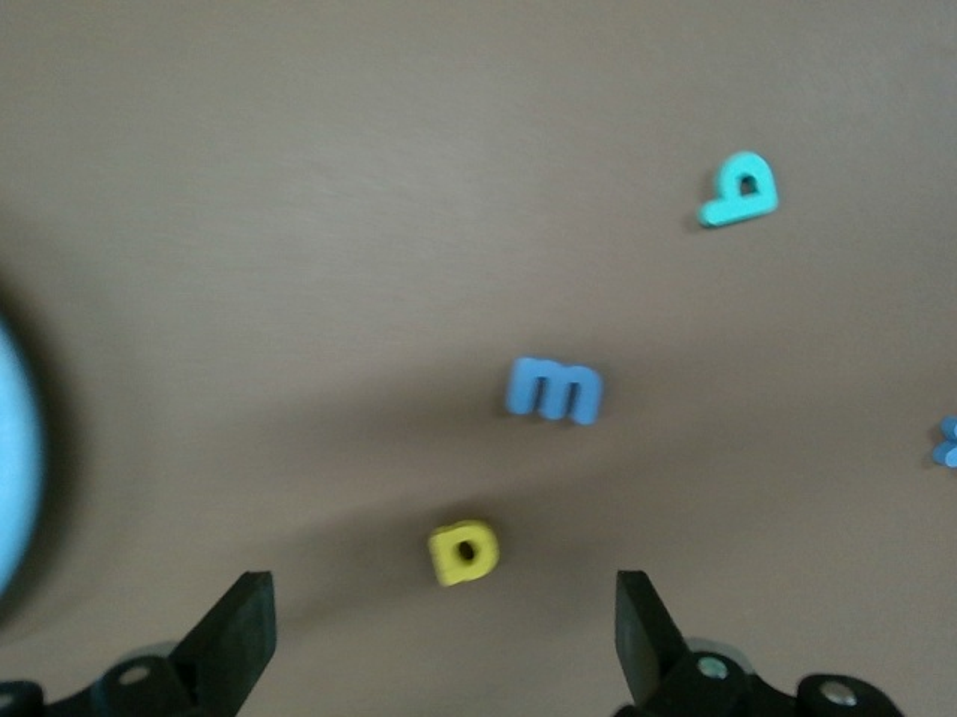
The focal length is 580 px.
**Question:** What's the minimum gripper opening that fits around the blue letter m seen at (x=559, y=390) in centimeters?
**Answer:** 2.3 centimeters

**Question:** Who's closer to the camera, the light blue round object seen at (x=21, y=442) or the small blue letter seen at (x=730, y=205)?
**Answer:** the light blue round object

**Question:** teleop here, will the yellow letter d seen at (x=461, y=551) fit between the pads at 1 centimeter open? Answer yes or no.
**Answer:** no

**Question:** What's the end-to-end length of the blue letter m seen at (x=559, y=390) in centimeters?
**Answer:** 3.8 centimeters

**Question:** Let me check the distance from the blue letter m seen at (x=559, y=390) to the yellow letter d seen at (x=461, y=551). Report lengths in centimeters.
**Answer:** 8.1 centimeters

